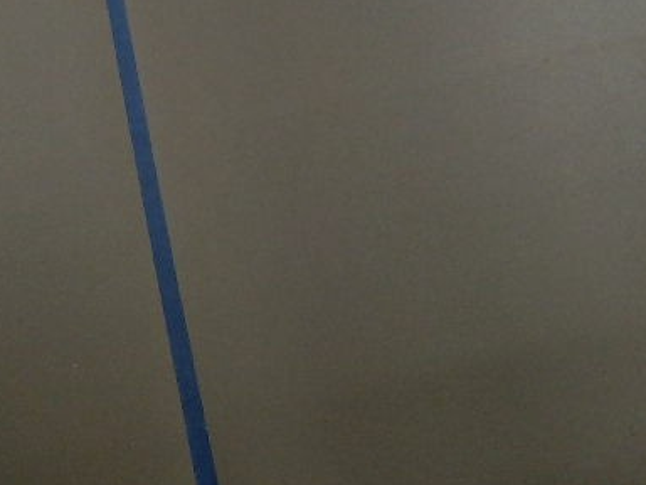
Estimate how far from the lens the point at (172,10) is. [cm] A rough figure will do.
45 centimeters.
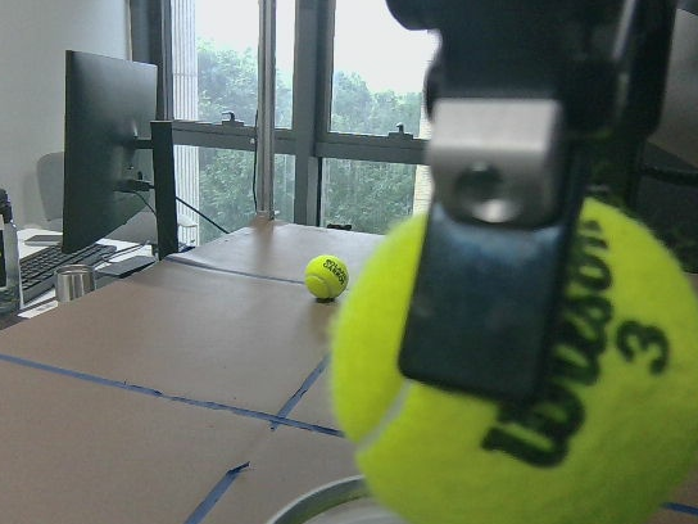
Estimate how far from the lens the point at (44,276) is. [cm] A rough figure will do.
117 centimeters.
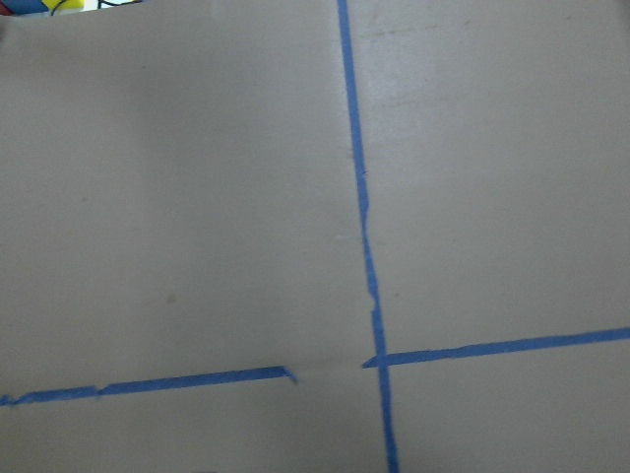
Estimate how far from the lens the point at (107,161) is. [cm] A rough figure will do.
47 centimeters.
